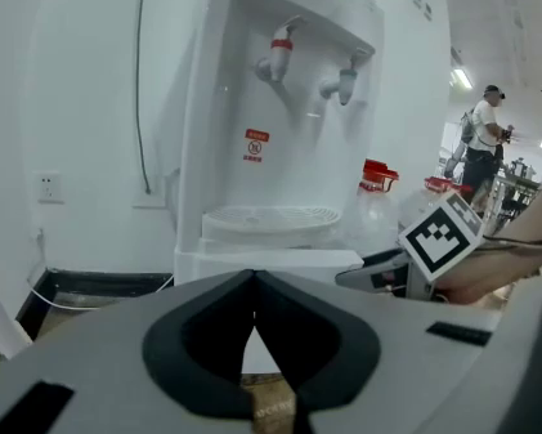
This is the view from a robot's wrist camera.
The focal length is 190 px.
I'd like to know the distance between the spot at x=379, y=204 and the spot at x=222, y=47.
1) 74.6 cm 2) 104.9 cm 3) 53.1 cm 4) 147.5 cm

3

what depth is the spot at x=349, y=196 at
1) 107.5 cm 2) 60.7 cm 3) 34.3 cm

3

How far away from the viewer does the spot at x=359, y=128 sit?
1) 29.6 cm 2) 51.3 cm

1

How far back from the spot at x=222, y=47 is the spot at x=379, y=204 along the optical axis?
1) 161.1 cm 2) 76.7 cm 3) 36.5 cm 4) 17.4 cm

3

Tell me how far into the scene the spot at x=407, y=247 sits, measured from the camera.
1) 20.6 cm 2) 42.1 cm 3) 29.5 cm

1

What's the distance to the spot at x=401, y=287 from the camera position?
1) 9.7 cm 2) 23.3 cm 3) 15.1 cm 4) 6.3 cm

2

